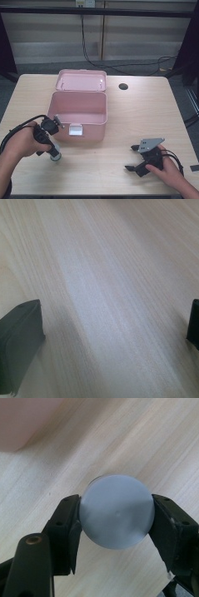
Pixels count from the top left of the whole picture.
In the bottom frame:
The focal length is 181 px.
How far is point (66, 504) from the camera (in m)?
0.09
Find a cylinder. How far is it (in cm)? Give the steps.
Position in the image: (117, 511)
Endpoints: (116, 474), (116, 549)
Size in the image = 549 - 474 = 75 px
Actual size: about 3.9 cm
Distance = focal length * actual size / size in the image = 181 * 3.9 / 75 = 9.4 cm
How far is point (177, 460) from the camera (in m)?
0.18
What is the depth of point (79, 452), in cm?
16.8
